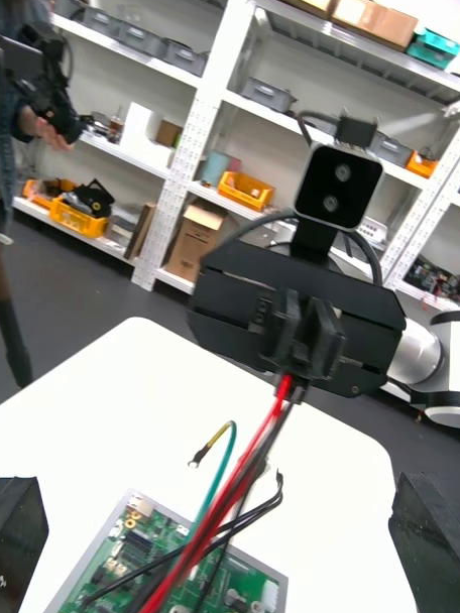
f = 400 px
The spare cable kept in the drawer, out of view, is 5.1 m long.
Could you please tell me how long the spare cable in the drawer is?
The spare cable in the drawer is 5.1 m long.
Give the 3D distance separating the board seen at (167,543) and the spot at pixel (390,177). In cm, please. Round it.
roughly 263 cm
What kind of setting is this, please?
A workshop or lab with storage shelves
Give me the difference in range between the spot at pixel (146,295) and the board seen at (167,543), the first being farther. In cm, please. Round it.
roughly 221 cm
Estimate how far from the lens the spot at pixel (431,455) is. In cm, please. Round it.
roughly 225 cm
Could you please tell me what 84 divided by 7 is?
84 divided by 7 is 12.
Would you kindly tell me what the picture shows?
The picture shows a black gripper with a camera mounted on it holding red and black cables over a green circuit board on a white table, with storage shelves and a person partly visible behind.
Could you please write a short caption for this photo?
A black robotic gripper holds a bundle of wires above a white table.
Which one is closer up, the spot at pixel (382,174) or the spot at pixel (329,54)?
the spot at pixel (382,174)
